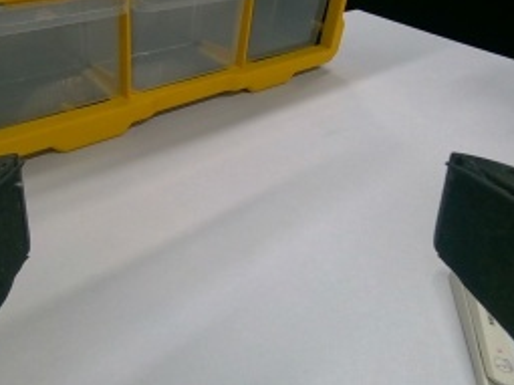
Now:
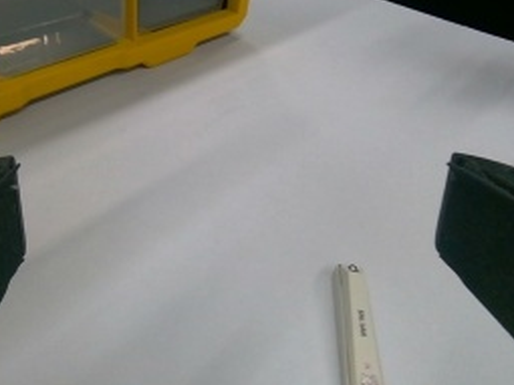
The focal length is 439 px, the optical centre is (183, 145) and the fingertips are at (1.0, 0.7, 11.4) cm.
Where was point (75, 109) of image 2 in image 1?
[191, 123]
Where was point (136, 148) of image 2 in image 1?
[250, 158]
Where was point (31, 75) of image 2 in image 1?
[158, 90]
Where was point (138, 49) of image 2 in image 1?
[244, 75]
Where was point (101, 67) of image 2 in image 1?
[214, 88]
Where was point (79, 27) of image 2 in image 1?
[191, 54]
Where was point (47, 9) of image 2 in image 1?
[162, 37]
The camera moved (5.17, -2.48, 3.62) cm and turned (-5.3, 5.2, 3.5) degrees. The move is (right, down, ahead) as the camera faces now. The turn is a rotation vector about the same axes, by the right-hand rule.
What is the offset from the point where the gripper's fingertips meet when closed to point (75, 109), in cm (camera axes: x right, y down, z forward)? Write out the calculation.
Same point in image 1: (191, 123)
Lens distortion: small
Corrected for the turn = (191, 123) rotated by (5.3, -5.2, -3.5) degrees = (148, 83)
Disparity in x = 148 - 75 = 73 px
Pixels from centre = 148 - 183 = -35 px
Depth = (focal length × move right - pixels from centre × move ahead) / disparity = (439 × 5.17 - (-35) × 3.62) / 73 = (2269.63 - (-126.7)) / 73 = 2396.33 / 73 = 32.8 cm
Right of the camera = (x - centre x) × depth / focal length = (75 - 183) × 32.8 / 439 = -8.1 cm
Down from the camera = (y - centre y) × depth / focal length = (109 - 145) × 32.8 / 439 = -2.7 cm
From the fingertips = (right, down, depth) - fingertips = (-8.1, -2.7, 32.8) - (1.0, 0.7, 11.4) = (-9.1, -3.4, 21.4) cm
Is that point where the fingertips would close? no
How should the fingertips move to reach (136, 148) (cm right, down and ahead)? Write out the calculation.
Same point in image 1: (250, 158)
Lens distortion: small
Corrected for the turn = (250, 158) rotated by (5.3, -5.2, -3.5) degrees = (209, 115)
Disparity in x = 209 - 136 = 73 px
Pixels from centre = 209 - 183 = 26 px
Depth = (focal length × move right - pixels from centre × move ahead) / disparity = (439 × 5.17 - 26 × 3.62) / 73 = (2269.63 - 94.12) / 73 = 2175.51 / 73 = 29.8 cm
Right of the camera = (x - centre x) × depth / focal length = (136 - 183) × 29.8 / 439 = -3.2 cm
Down from the camera = (y - centre y) × depth / focal length = (148 - 145) × 29.8 / 439 = 0.2 cm
From the fingertips = (right, down, depth) - fingertips = (-3.2, 0.2, 29.8) - (1.0, 0.7, 11.4) = (-4.2, -0.5, 18.4) cm
Is that point where the fingertips would close? no
